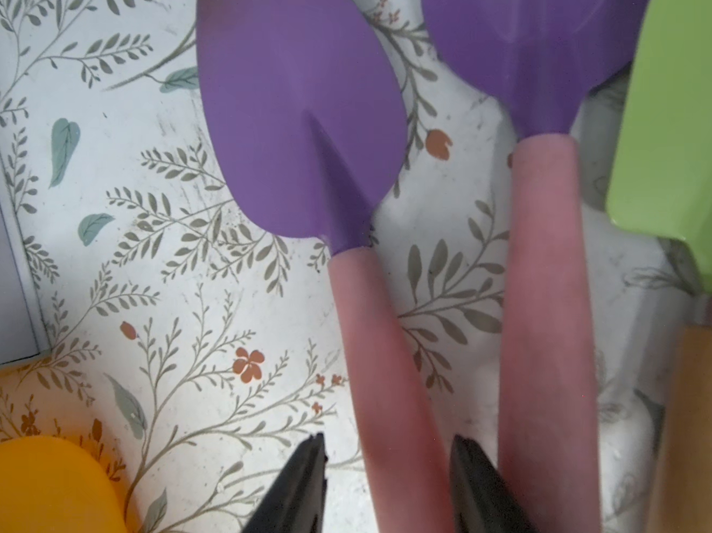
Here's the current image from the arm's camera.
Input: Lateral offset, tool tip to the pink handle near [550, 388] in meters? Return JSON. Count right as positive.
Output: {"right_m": 0.037}
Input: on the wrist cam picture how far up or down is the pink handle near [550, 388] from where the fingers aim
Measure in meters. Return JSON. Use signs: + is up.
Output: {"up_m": 0.022}
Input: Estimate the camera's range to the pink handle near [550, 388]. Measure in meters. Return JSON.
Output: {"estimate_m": 0.087}
